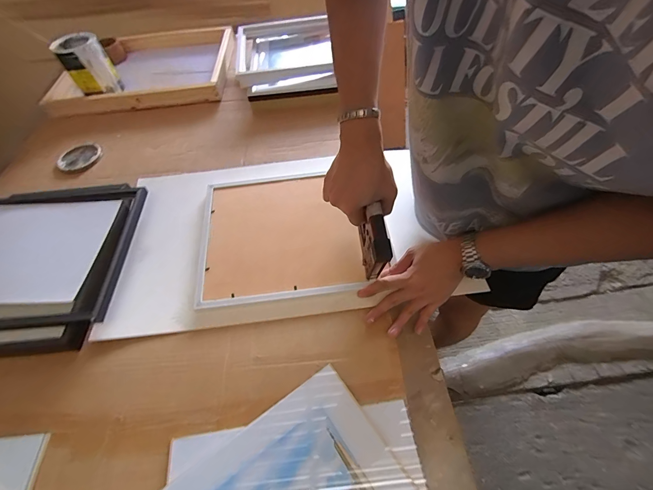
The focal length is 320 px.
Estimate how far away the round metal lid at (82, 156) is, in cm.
74.0
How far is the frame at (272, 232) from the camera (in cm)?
57.1
